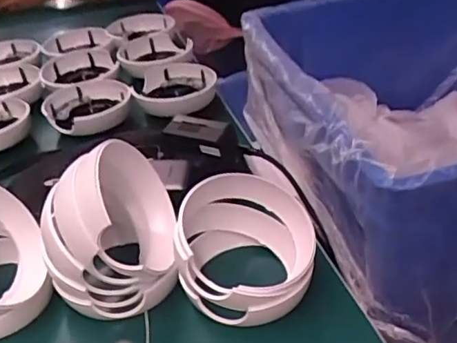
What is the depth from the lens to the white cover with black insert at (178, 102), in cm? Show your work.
Edge pixels: (131, 93), (217, 80)
Real span across the line of sight ≈ 12.1 cm
Apparent span = √((217 − 131)² + (93 − 80)²) = 87 px
Focal length ≈ 550 px
Depth = focal length × real span ÷ apparent span = 550 × 12.1 ÷ 87 = 76.5 cm
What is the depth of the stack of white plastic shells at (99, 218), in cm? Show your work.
Edge pixels: (108, 139), (107, 320)
Real span across the line of sight ≈ 15.6 cm
Apparent span = √((108 − 107)² + (320 − 139)²) = 181 px
Depth = focal length × real span ÷ apparent span = 550 × 15.6 ÷ 181 = 47.4 cm
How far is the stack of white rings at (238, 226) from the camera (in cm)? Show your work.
Edge pixels: (245, 173), (245, 326)
Real span across the line of sight ≈ 13.1 cm
Apparent span = 326 − 173 = 153 px
Depth = focal length × real span ÷ apparent span = 550 × 13.1 ÷ 153 = 47.1 cm
